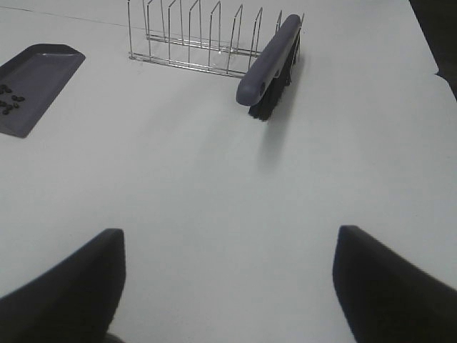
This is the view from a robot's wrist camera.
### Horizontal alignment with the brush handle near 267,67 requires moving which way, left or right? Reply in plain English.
The lateral correction needed for the brush handle near 267,67 is to the right.

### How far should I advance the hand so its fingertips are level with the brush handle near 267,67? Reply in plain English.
Counting only the direction the gripper points, the brush handle near 267,67 is ahead of the jaw tips by 350 mm.

